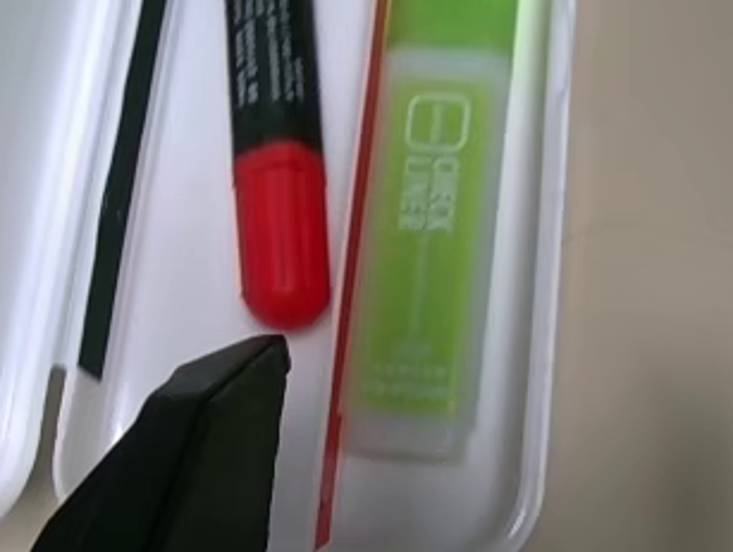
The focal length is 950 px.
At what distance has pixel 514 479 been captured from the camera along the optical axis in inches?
6.69

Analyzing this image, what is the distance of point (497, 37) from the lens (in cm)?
18.7

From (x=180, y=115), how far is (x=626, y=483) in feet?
0.377

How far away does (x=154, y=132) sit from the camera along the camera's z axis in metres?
0.200

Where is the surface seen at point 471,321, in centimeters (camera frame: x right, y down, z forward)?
(1.9, 0.8, 17.2)

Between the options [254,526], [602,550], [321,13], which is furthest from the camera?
[321,13]

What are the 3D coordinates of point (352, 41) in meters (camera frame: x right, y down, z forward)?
(-0.003, -0.048, 0.201)

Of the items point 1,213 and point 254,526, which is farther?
point 1,213

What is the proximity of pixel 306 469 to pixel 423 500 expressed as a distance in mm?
22

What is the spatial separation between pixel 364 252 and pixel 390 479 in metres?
0.042

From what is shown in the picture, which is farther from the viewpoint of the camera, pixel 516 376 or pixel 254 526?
pixel 516 376

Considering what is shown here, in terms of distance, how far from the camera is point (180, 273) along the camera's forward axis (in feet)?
0.624

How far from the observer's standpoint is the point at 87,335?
0.185 m

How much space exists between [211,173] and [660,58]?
9.4 cm

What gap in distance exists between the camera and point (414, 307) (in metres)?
0.173

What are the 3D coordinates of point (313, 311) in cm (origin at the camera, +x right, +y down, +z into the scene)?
(-0.9, 0.7, 18.0)

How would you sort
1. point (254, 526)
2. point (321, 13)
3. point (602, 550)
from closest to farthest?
point (254, 526) < point (602, 550) < point (321, 13)

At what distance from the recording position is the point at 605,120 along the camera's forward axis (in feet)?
0.621

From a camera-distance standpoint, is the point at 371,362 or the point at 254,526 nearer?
the point at 254,526

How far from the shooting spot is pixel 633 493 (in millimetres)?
166

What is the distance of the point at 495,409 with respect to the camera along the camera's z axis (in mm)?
173

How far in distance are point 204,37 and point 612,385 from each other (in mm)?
111

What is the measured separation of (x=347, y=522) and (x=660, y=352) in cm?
6.6
